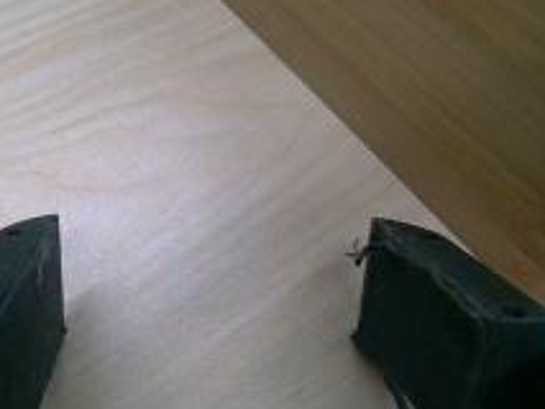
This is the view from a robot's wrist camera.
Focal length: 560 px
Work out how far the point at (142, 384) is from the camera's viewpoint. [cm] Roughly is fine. About 10 cm.
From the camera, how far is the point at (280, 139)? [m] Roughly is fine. Roughly 0.13 m.
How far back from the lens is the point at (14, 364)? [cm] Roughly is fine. Estimated at 6 cm.
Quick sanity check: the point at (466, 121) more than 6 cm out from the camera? Yes
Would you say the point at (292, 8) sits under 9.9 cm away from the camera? No
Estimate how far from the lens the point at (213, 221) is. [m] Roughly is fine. The camera is 0.12 m from the point at (213, 221).
